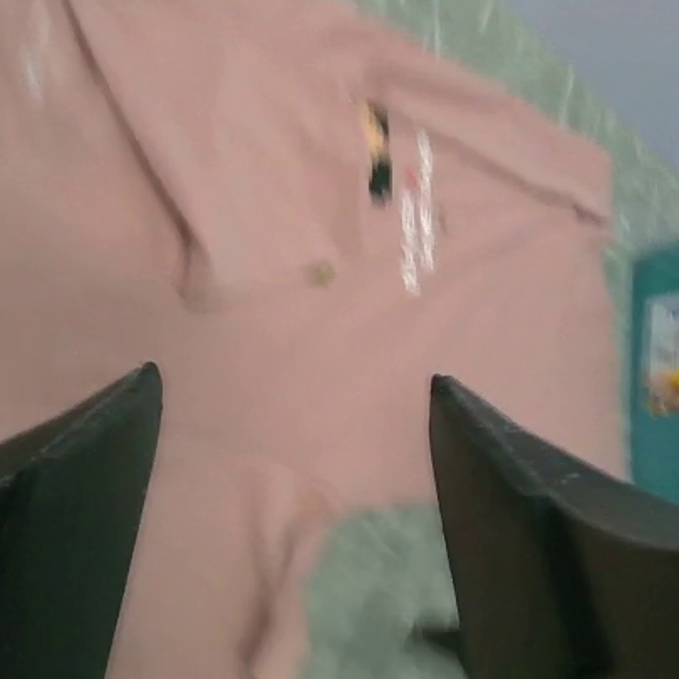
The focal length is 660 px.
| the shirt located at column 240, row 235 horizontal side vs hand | Left. |
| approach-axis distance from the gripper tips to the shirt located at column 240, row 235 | 0.21 m. |
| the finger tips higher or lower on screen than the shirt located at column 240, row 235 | Lower. |
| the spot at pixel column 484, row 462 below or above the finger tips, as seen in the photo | Below. |
